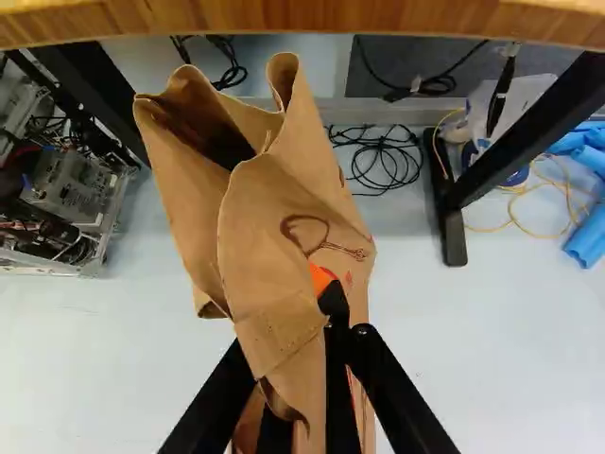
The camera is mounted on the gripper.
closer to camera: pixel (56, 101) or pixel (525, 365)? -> Pixel (56, 101).
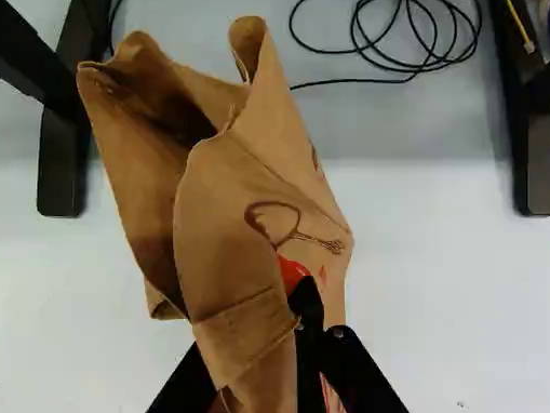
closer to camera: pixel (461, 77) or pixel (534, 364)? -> Pixel (534, 364).
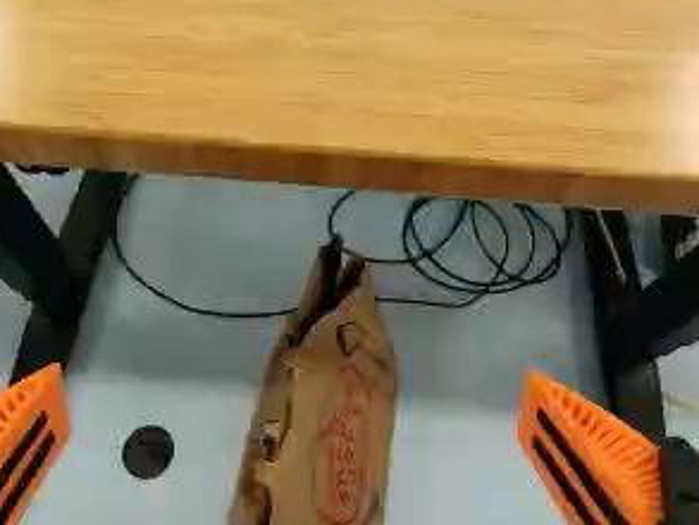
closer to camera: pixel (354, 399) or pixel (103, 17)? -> Pixel (103, 17).
